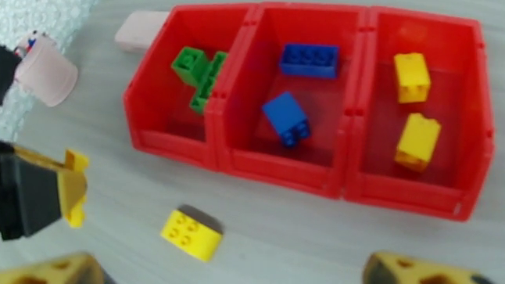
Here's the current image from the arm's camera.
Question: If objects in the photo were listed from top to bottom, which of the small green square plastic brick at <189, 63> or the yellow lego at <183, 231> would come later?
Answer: the yellow lego

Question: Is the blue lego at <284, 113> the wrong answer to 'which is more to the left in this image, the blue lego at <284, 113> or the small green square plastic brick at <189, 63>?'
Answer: yes

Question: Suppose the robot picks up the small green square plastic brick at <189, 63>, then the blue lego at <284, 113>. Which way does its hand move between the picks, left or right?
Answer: right

